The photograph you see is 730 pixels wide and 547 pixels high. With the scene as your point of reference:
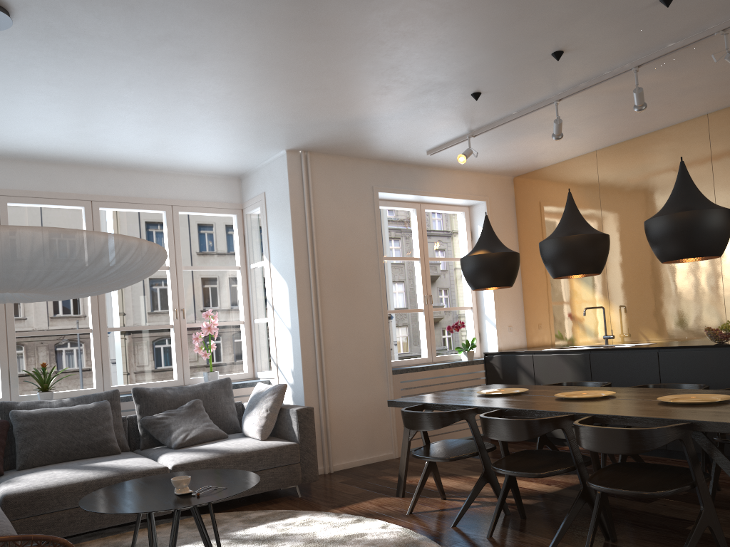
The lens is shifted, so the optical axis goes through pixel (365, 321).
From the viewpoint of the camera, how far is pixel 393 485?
188 inches

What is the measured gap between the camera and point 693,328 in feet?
17.9

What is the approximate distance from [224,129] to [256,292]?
88.6 ft

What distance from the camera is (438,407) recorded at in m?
4.06

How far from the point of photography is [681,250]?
3.14 metres

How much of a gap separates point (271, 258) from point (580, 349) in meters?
2.87

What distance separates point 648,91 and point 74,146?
436 cm

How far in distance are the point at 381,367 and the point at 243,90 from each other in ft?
9.06

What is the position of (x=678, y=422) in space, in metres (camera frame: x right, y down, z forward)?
(1.37, 0.44, 2.77)

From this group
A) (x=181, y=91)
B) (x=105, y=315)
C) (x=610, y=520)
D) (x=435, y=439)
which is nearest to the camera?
(x=610, y=520)

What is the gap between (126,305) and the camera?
52948 mm

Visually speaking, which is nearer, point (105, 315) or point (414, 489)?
point (414, 489)

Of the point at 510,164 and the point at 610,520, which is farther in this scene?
the point at 510,164

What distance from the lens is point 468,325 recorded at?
97.4ft

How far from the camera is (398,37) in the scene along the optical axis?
3501 millimetres

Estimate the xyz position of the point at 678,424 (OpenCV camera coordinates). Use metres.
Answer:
(1.33, 0.44, 2.68)

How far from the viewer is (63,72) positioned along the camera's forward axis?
142 inches

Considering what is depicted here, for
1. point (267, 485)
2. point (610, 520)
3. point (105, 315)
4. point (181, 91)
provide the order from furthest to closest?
point (105, 315) → point (267, 485) → point (181, 91) → point (610, 520)

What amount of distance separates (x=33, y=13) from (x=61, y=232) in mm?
1329

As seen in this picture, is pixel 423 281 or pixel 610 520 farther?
pixel 423 281

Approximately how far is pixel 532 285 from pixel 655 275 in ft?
4.61

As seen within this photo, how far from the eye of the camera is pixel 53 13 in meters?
2.99

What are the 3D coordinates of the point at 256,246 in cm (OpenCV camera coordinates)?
(-539, -373, 3145)
